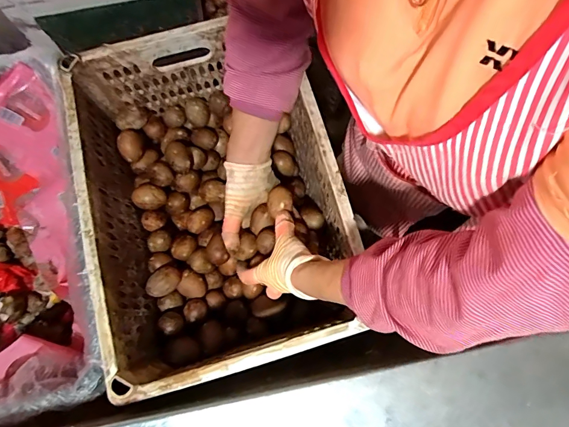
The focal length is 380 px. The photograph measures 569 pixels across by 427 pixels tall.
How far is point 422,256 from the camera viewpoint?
290mm

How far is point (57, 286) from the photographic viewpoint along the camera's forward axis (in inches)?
20.55

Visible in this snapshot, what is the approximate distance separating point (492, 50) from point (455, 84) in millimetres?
24

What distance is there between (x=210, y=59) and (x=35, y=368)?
0.466 meters

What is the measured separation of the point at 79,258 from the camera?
17.78 inches

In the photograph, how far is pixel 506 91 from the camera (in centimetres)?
17.9

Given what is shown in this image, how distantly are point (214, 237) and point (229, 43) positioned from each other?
268 mm

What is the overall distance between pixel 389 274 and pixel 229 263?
1.037ft

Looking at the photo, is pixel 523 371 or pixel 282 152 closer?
pixel 523 371

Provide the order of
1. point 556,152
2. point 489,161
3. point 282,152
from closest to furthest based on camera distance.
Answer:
point 556,152 < point 489,161 < point 282,152

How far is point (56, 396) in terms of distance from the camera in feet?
1.358

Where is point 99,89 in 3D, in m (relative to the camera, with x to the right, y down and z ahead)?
(-0.265, -0.178, 0.554)

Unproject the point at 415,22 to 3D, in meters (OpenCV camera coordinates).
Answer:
(0.078, -0.114, 0.229)

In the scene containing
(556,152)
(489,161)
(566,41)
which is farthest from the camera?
(489,161)

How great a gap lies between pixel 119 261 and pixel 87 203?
0.084m

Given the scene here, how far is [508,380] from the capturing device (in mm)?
370

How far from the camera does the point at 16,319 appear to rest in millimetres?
605

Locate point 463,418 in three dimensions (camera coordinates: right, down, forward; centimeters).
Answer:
(17.2, 19.7, 36.1)

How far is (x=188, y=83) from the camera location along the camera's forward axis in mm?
608

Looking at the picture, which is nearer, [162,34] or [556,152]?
[556,152]

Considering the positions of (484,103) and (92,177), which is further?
(92,177)

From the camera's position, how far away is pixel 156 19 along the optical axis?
130.6 cm

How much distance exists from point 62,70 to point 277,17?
0.303 meters
